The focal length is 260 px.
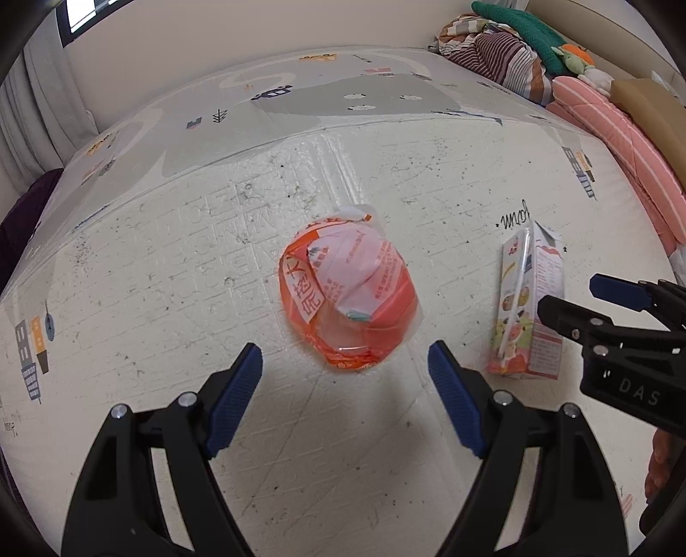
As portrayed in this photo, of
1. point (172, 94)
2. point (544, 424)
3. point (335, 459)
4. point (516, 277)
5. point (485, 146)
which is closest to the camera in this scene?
point (544, 424)

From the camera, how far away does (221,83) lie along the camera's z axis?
54.2cm

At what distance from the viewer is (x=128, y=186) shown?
12.13 inches

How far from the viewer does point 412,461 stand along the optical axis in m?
0.15

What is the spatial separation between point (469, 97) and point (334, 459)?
0.69 meters

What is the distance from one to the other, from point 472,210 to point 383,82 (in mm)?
427

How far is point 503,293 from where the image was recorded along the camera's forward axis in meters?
0.19

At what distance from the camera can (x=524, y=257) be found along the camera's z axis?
17.7 cm

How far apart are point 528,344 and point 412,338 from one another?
0.287ft

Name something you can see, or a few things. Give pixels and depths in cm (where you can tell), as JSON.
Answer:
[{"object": "crumpled orange wrapper", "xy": [347, 296], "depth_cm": 14.5}, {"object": "white foam play mat", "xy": [172, 279], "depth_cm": 21.5}, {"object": "drink carton", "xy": [530, 300], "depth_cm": 15.3}, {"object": "pink striped quilt", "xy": [622, 142]}]

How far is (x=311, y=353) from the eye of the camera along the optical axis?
186 millimetres

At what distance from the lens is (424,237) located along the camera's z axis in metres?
0.24

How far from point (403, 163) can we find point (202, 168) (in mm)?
269

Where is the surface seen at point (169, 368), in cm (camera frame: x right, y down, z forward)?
(-14.7, 7.7, 17.7)

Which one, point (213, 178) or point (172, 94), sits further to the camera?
point (172, 94)

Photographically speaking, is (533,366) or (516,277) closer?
(533,366)

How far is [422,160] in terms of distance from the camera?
29.8cm

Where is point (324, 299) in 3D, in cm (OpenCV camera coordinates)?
(-1.1, 1.2, 14.9)
